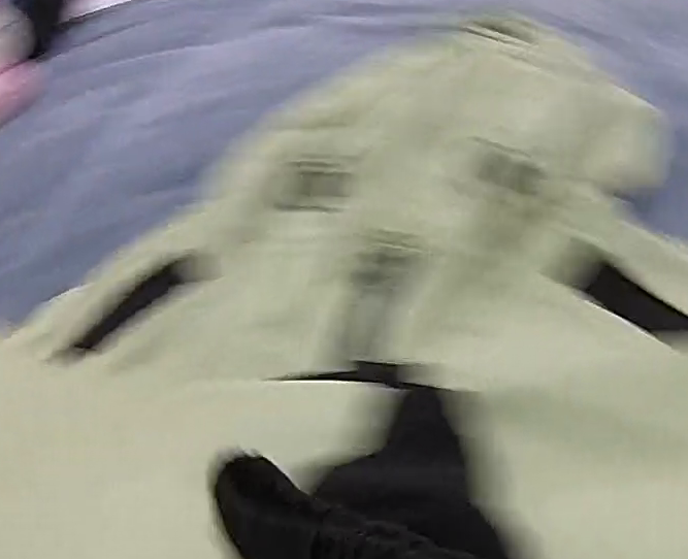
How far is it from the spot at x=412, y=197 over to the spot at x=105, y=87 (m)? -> approximately 0.484 m
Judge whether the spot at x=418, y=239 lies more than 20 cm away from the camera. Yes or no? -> yes
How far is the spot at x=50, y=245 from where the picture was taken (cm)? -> approximately 41.6 cm
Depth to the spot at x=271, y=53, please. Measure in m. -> approximately 0.591 m
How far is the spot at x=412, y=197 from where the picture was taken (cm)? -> approximately 33.3 cm
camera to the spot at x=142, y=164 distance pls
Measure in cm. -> approximately 46.7 cm
